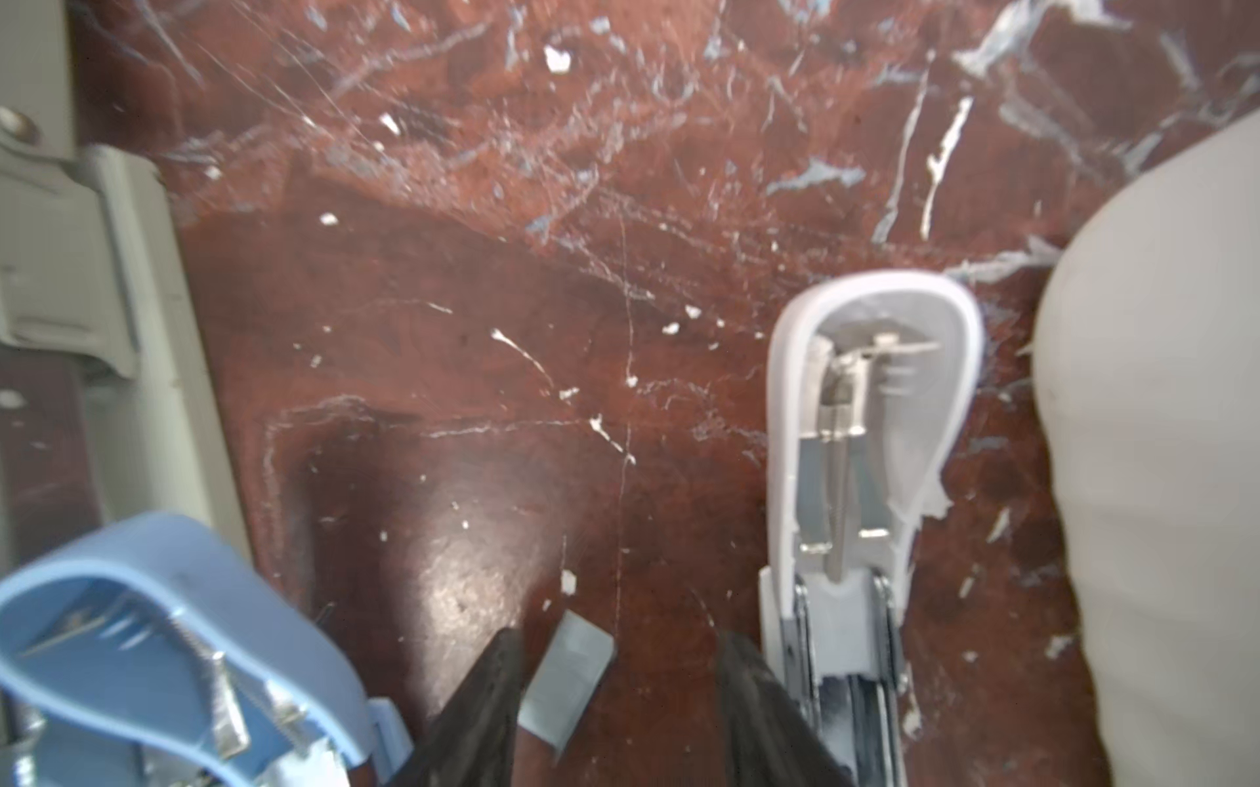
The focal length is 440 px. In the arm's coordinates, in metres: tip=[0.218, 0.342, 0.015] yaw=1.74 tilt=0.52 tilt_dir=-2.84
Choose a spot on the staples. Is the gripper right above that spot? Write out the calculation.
Staples: pixel (567, 682)
Going straight down, the gripper lands at: (611, 636)
Error right in the image ≈ -0.010 m
Error up in the image ≈ -0.009 m
Image right, in the arm's axes = (cos(yaw), sin(yaw)) = (cos(1.74), sin(1.74)) = (-0.168, 0.986)
Image up, in the arm's axes = (-sin(yaw), cos(yaw)) = (-0.986, -0.168)
Move = error right × image right + error up × image up = -0.010 × (-0.168, 0.986) + (-0.009) × (-0.986, -0.168) = (0.011, -0.008) m
Target = tip + move = (0.218, 0.342) + (0.011, -0.008) = (0.229, 0.334) m
Distance to move = √(0.011² + (-0.008)²) = 0.014 m
Lined up (within 0.02 m)? 0.014 < 0.02, so yes
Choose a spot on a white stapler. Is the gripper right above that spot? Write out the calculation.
White stapler: pixel (873, 410)
Going straight down, the gripper lands at: (611, 636)
Error right in the image ≈ 0.048 m
Error up in the image ≈ 0.047 m
Image right, in the arm's axes = (cos(yaw), sin(yaw)) = (cos(1.74), sin(1.74)) = (-0.168, 0.986)
Image up, in the arm's axes = (-sin(yaw), cos(yaw)) = (-0.986, -0.168)
Move = error right × image right + error up × image up = 0.048 × (-0.168, 0.986) + 0.047 × (-0.986, -0.168) = (-0.054, 0.039) m
Target = tip + move = (0.218, 0.342) + (-0.054, 0.039) = (0.164, 0.381) m
Distance to move = √((-0.054)² + 0.039²) = 0.067 m
Lined up (within 0.02 m)? 0.067 ≥ 0.02, so no
